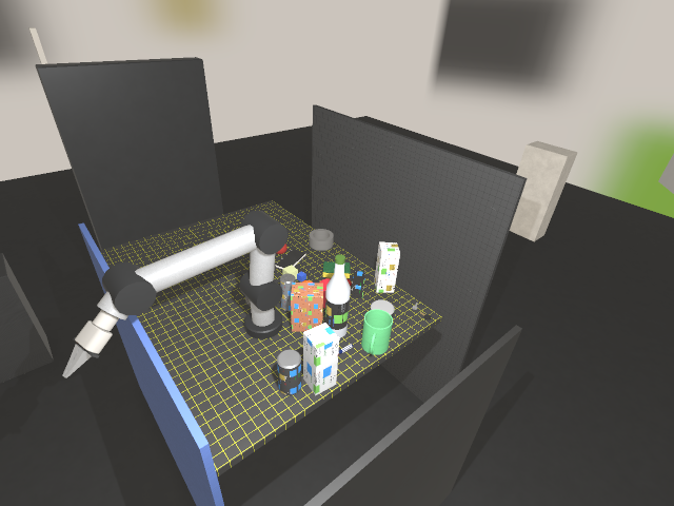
need distance the phone at (291, 259) to the can at (289, 372)
Answer in a sentence.
I'd say 667 mm.
need distance the bottle at (338, 298) to the box at (320, 357)
Answer in a sentence.
I'd say 220 mm.
need distance point (286, 261) to point (166, 278)
Answer in a sentence.
I'd say 668 mm.
need distance point (233, 283) to point (297, 315)
Answer in a sentence.
I'd say 375 mm.
need distance point (412, 179) to point (282, 395)
Answer in a sentence.
I'd say 1031 mm.
